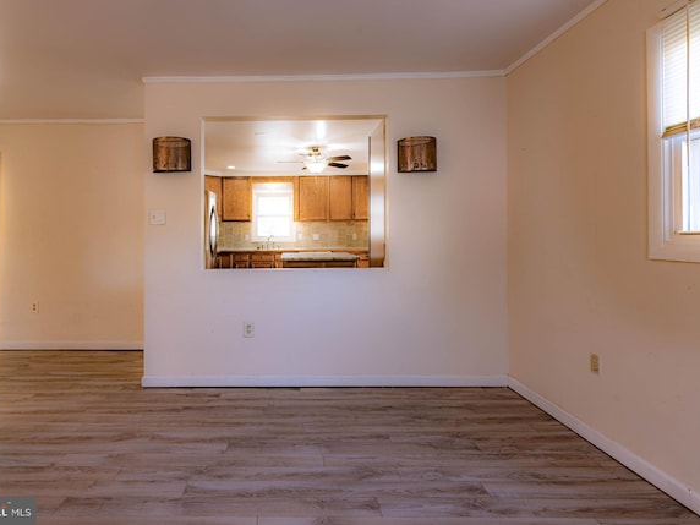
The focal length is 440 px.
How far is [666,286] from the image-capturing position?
76.0 inches

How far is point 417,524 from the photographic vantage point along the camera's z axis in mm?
1678

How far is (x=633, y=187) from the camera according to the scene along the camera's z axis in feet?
6.94

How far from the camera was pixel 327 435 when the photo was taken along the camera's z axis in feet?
8.13

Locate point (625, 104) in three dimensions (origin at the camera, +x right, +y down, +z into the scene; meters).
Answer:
(1.34, -0.77, 2.15)

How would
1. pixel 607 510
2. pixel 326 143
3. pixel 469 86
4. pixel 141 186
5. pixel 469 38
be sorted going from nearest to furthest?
pixel 607 510 < pixel 469 38 < pixel 469 86 < pixel 141 186 < pixel 326 143

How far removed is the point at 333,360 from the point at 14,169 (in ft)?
12.9

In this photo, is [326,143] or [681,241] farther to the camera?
[326,143]

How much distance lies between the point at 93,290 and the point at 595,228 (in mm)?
4545

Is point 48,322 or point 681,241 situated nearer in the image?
point 681,241

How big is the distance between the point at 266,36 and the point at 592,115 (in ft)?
6.44

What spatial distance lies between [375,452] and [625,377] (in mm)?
1296

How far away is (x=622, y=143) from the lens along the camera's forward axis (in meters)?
2.18

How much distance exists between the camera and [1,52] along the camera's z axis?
2.90m

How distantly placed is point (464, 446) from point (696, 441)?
100 cm

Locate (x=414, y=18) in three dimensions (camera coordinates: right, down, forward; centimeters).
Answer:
(37, -140, 252)

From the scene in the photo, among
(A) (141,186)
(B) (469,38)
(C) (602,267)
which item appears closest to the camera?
(C) (602,267)

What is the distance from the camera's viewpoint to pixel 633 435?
2.11 m

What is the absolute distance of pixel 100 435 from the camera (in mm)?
2466

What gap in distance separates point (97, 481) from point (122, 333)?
2853 mm

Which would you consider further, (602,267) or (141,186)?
(141,186)

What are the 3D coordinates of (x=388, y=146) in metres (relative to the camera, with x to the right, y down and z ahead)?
(0.29, -0.89, 3.35)

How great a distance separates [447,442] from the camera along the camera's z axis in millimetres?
2392
